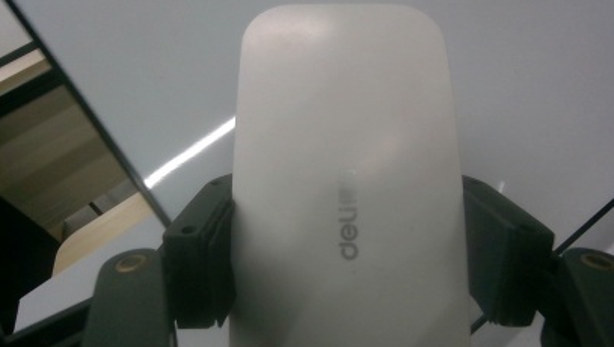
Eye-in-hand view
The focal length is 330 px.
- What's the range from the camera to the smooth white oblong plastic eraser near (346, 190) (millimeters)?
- Around 82 millimeters.
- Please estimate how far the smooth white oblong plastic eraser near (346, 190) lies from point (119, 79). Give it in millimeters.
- I'd say 100 millimeters.
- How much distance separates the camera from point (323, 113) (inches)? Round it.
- 3 inches from the camera.
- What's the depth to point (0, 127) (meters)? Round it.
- Around 1.11 meters.
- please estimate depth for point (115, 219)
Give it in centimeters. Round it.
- Close to 40 centimeters.
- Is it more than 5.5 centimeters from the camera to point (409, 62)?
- Yes
